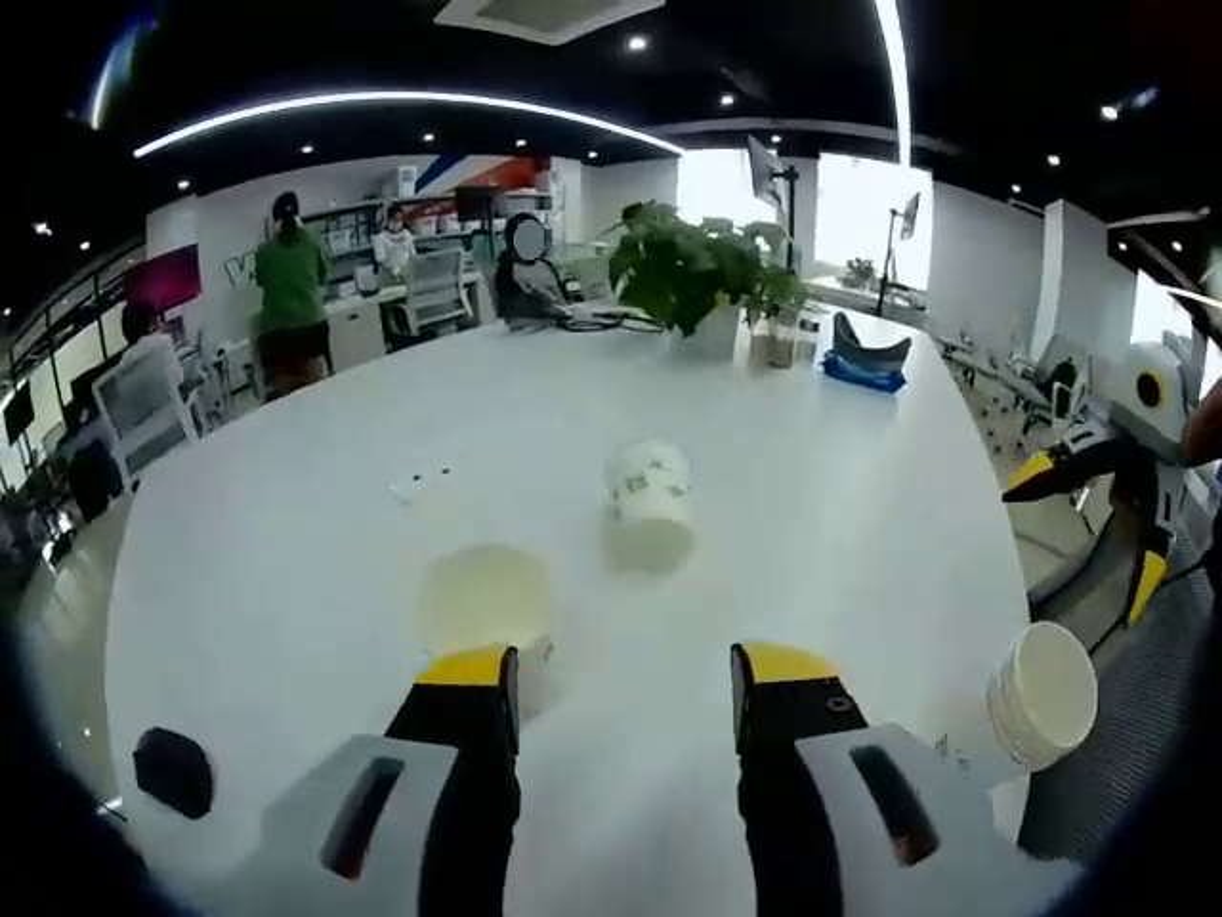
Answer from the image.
For grasp planning: is the width of the cup more than 1.3 in? Return a boolean. true
Depth from the camera, the plant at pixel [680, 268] as reference: is the cup farther or closer? closer
With respect to the image's vertical axis, is the plant displaced down or up from the cup? up
